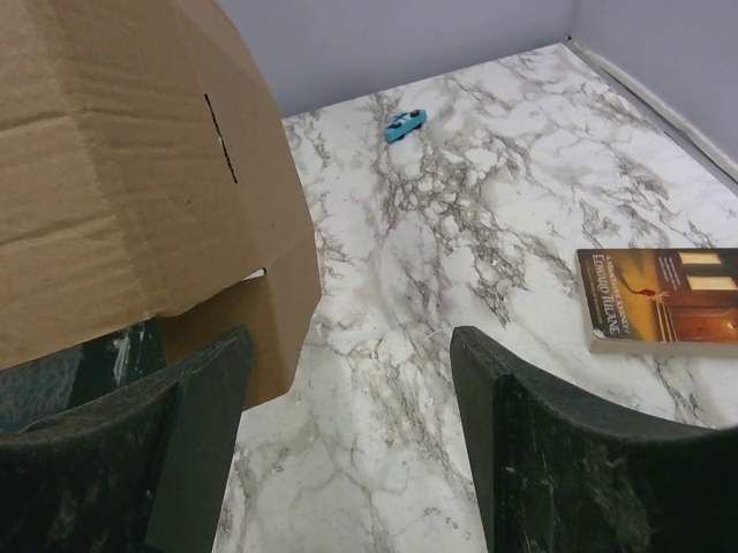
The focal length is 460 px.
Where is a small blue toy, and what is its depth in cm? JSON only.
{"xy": [406, 121], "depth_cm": 72.7}
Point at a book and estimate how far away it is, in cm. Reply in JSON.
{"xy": [652, 302], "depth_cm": 45.4}
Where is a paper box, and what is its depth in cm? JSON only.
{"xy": [150, 184], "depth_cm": 11.8}
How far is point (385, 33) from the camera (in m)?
0.81
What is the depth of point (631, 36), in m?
0.71
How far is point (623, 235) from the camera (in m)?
0.54
